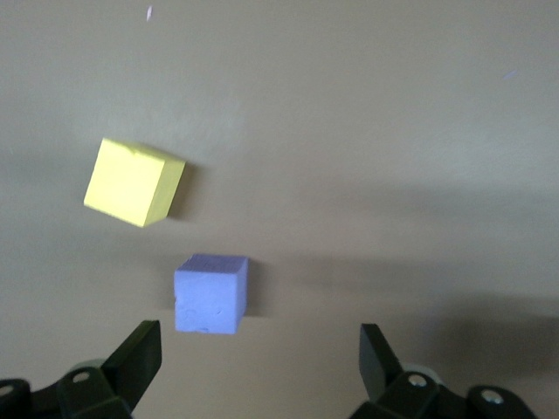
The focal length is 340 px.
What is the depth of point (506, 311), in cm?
36.7
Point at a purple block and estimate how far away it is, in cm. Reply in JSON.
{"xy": [210, 292], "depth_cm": 31.7}
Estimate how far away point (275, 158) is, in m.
0.351
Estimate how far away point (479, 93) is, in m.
0.335
